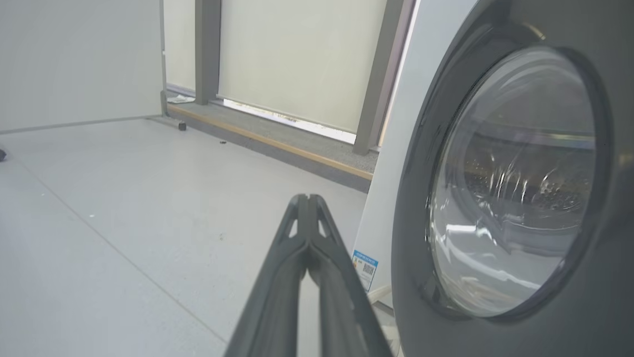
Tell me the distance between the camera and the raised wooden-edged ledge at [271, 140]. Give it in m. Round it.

1.6

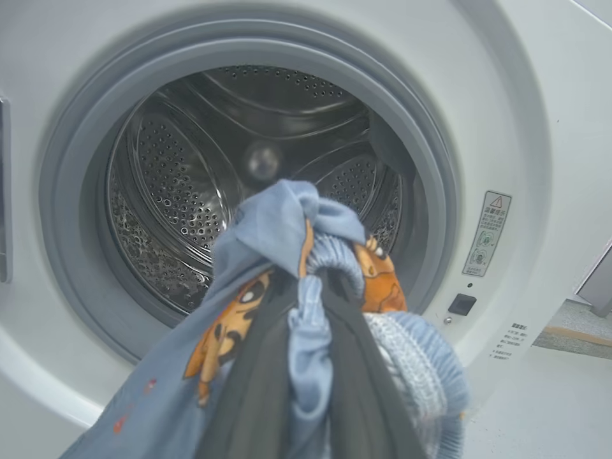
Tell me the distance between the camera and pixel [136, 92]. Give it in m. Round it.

0.2

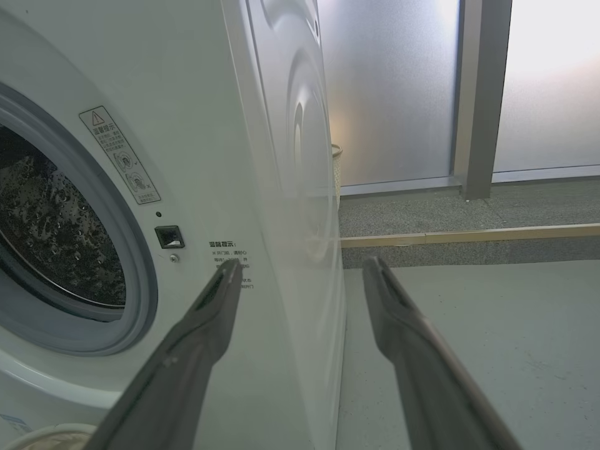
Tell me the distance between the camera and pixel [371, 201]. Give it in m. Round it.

1.2

